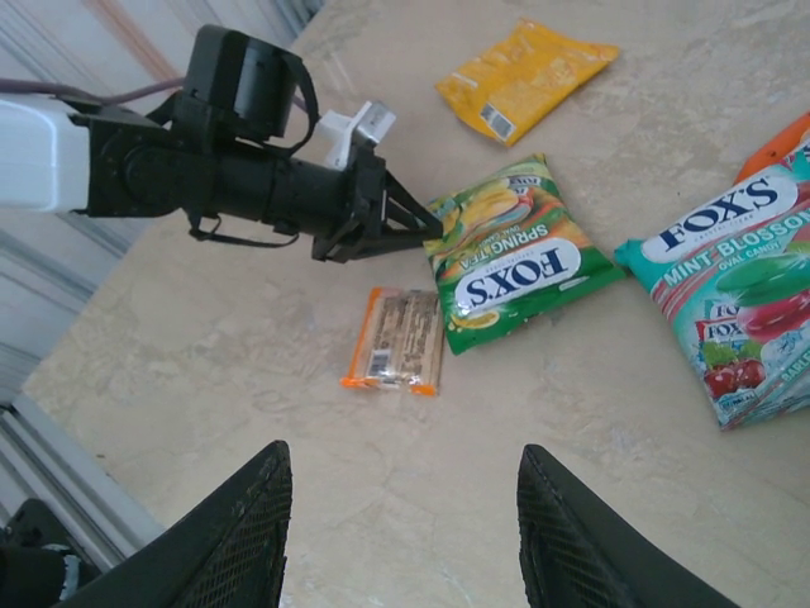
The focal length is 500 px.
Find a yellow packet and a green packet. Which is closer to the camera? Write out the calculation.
Yellow packet: pixel (501, 91), depth ≈ 50.4 cm
Green packet: pixel (513, 259), depth ≈ 38.9 cm
Depths: 38.9 < 50.4
Closer to the camera: green packet
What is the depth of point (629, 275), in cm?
37.9
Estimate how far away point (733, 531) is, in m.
0.283
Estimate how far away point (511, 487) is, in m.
0.337
